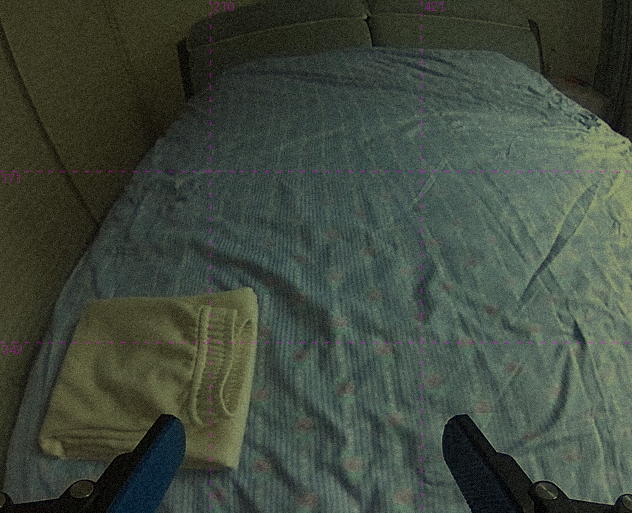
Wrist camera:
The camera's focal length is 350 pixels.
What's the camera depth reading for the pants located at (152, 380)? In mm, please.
The pants located at (152, 380) has a depth from the camera of 358 millimeters.
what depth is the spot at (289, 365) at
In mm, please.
The spot at (289, 365) lies at roughly 389 millimeters from the camera.
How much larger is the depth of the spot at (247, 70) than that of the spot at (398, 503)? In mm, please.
From the viewpoint, the spot at (247, 70) is farther than the spot at (398, 503) by approximately 1094 millimeters.
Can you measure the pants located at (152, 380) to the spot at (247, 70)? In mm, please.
Measured point to point, the pants located at (152, 380) and the spot at (247, 70) are 1401 millimeters apart.
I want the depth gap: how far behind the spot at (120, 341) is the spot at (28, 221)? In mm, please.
The depth of the spot at (28, 221) exceeds that of the spot at (120, 341) by 601 millimeters.
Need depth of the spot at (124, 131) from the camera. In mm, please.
The distance from the camera to the spot at (124, 131) is 1690 millimeters.
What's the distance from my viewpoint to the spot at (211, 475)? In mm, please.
Seen from the camera, the spot at (211, 475) lies at a depth of 309 millimeters.
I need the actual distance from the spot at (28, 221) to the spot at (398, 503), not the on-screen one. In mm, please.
A string stretched from the spot at (28, 221) to the spot at (398, 503) would measure 1469 millimeters.
